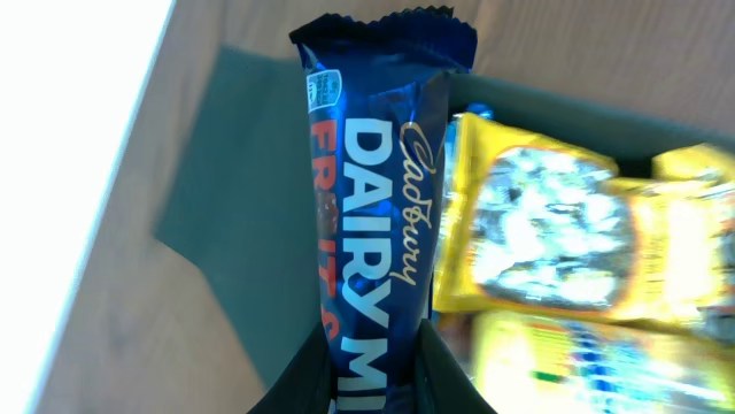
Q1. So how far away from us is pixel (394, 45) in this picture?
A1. Somewhere near 7.5 cm.

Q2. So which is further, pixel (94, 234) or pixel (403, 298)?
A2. Probably pixel (94, 234).

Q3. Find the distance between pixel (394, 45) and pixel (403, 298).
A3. About 5.1 cm.

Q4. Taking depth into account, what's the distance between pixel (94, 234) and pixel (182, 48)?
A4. Around 22.7 cm.

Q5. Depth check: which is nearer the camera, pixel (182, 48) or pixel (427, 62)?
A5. The closer one is pixel (427, 62).

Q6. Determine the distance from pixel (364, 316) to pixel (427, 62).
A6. About 5.2 cm apart.

